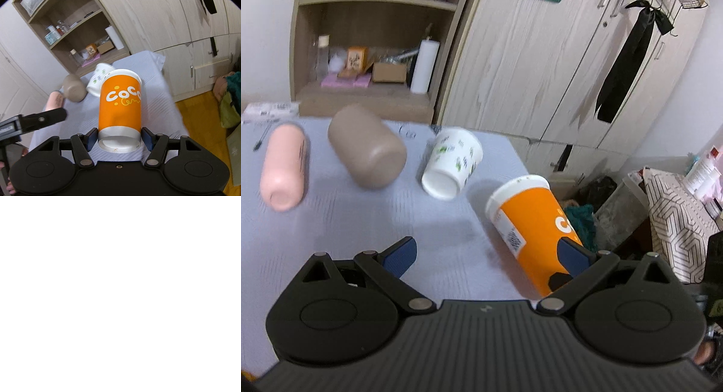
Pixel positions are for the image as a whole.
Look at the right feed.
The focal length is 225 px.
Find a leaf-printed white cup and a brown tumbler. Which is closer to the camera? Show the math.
Leaf-printed white cup: pixel (452, 164), depth ≈ 27.1 cm
Brown tumbler: pixel (367, 151), depth ≈ 22.3 cm
Compare the depths: 22.3 < 27.1
Answer: brown tumbler
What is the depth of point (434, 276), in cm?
21.6
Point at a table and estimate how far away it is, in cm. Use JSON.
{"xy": [332, 235], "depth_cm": 20.1}
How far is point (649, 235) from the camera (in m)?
0.562
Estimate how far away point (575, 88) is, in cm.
68.9
